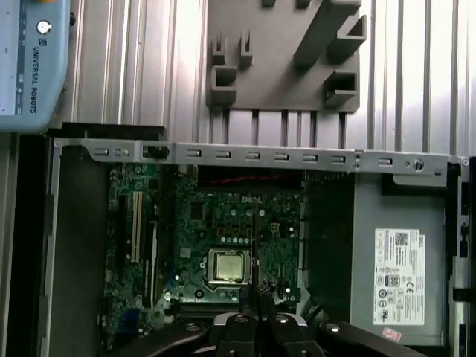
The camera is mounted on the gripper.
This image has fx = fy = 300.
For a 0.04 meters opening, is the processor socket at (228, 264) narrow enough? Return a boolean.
false
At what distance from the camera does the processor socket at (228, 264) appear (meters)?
0.369
